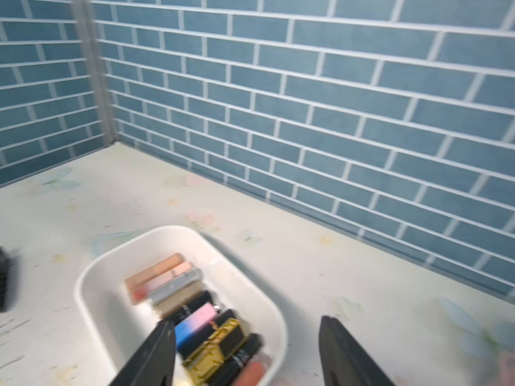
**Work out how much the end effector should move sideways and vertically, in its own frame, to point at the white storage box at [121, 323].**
left by 16.2 cm, down by 21.2 cm

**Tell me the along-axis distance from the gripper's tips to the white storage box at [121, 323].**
15.8 cm

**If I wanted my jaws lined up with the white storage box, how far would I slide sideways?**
left by 16.2 cm

